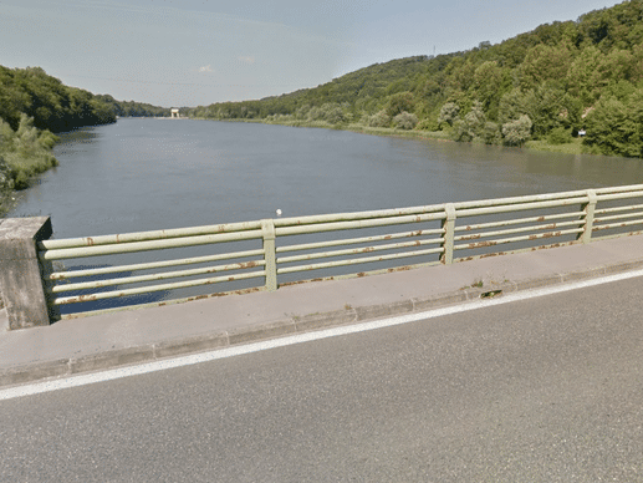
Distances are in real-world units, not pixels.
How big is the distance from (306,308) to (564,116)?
258ft

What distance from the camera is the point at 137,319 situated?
529 centimetres

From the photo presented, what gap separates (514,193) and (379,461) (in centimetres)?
3299

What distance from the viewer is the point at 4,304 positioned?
511cm

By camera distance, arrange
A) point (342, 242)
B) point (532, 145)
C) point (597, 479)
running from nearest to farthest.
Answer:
point (597, 479)
point (342, 242)
point (532, 145)

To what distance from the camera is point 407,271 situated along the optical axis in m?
6.79

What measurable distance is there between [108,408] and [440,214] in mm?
4935

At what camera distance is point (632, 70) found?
245 ft

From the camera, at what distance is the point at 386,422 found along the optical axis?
370cm

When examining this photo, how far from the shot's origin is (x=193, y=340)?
4.83m

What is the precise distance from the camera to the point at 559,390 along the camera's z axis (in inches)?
160

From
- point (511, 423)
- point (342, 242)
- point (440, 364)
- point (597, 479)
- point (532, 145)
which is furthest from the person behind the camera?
point (532, 145)

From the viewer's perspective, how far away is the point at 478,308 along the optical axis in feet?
19.0

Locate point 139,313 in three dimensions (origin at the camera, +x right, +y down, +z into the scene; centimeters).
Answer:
(-209, 83, 547)

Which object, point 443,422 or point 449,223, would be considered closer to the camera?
point 443,422

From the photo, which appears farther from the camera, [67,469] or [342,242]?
[342,242]

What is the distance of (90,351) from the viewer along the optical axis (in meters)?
4.59

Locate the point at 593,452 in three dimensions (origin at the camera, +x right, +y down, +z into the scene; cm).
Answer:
(199, 154, 332)

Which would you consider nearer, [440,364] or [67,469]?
[67,469]

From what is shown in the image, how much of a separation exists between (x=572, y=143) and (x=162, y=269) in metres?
63.8

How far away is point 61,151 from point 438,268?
69354mm

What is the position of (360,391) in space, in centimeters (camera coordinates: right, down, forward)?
(34, 133, 411)

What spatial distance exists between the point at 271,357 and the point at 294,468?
1530 mm
